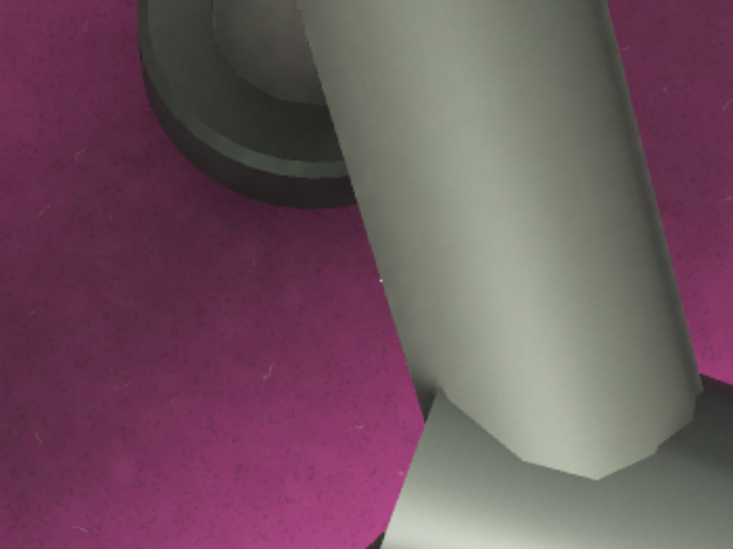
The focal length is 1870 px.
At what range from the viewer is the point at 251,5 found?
1.918ft

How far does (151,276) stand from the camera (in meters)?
0.65

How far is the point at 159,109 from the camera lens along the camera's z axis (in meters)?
0.65

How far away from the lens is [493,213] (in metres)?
0.42

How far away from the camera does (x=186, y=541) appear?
61.3cm

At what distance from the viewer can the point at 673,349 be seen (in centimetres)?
44.9

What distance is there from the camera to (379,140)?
42.7 cm

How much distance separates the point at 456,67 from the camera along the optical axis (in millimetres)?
412
